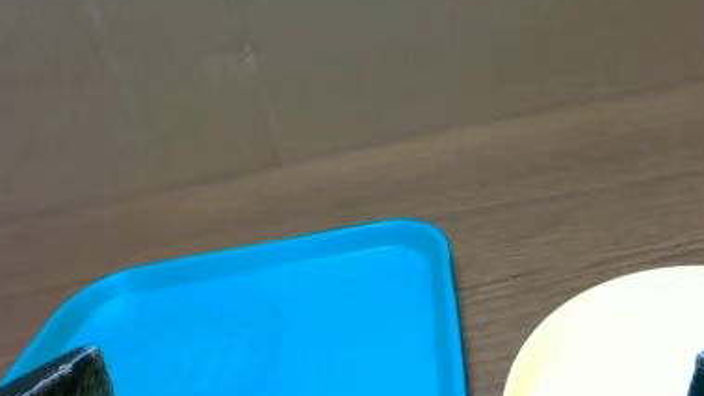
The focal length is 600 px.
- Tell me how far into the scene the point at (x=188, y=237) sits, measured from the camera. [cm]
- 58.0 centimetres
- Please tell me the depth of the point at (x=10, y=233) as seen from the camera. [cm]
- 69.8 centimetres
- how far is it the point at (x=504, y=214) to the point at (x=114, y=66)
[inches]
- 16.9 inches
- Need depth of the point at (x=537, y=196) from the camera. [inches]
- 18.9 inches
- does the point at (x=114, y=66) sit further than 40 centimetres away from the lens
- yes
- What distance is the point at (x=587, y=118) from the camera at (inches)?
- 22.7 inches
